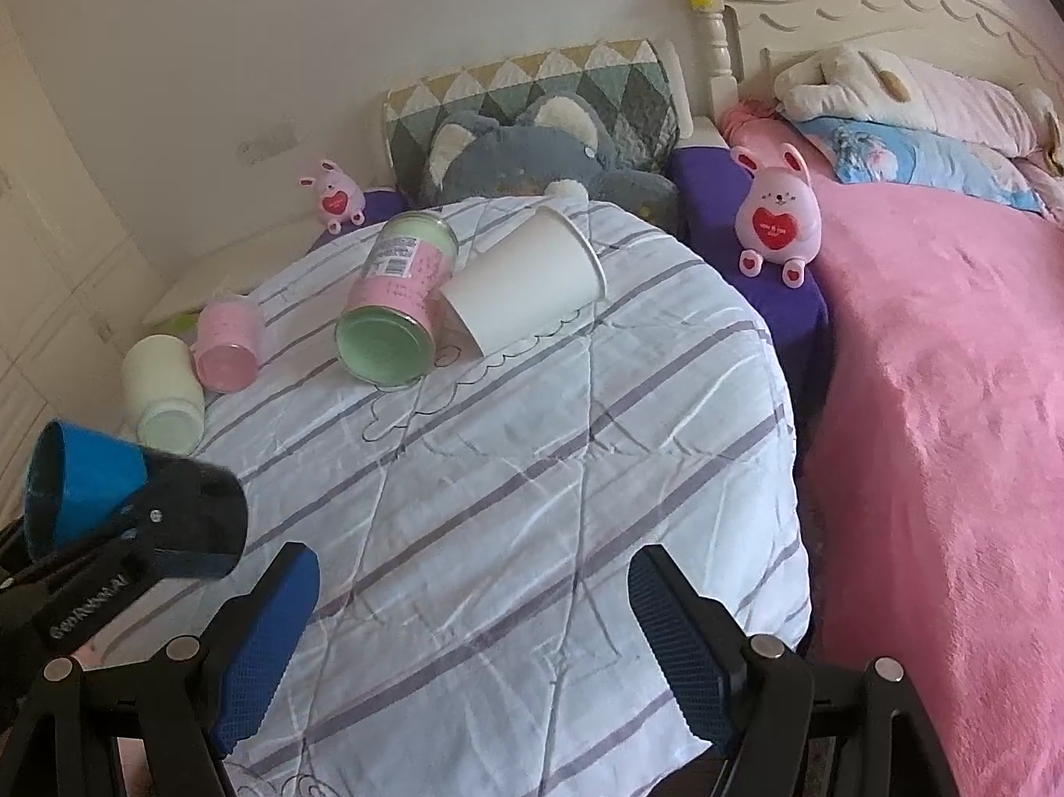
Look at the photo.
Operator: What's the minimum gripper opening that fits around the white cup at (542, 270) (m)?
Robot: about 0.062 m
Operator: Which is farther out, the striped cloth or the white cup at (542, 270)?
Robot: the white cup
